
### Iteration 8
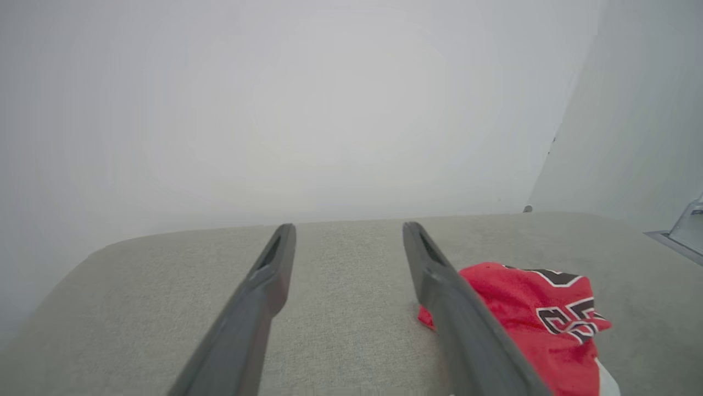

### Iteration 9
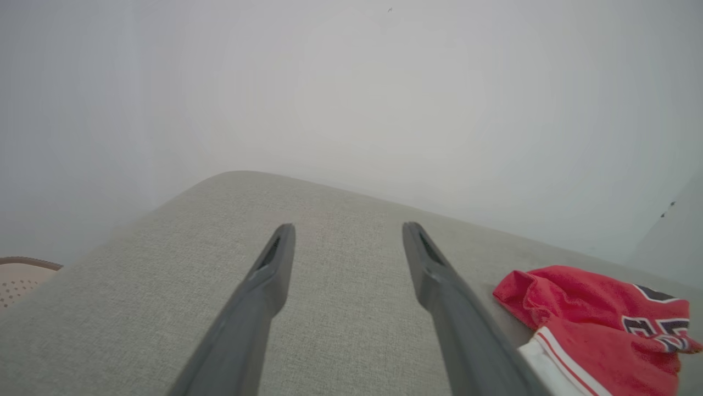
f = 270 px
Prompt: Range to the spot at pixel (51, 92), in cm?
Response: 51.4 centimeters

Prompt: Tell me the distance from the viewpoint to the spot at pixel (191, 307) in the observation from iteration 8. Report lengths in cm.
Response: 31.3 centimeters

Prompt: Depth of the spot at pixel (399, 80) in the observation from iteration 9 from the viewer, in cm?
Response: 56.5 centimeters

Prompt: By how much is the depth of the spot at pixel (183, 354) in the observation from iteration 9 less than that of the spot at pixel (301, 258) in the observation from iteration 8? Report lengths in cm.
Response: 18.6 centimeters

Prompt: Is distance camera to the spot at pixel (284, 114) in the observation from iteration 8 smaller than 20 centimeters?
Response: No

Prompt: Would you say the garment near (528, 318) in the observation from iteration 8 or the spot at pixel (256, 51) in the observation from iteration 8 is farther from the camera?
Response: The spot at pixel (256, 51) in the observation from iteration 8

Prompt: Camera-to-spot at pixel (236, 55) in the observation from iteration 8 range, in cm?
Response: 46.2 centimeters

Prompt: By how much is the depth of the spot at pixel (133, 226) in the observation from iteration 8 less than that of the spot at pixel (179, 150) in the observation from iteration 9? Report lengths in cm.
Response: 13.9 centimeters

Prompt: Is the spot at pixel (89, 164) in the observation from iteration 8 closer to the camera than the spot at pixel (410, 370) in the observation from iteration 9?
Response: No

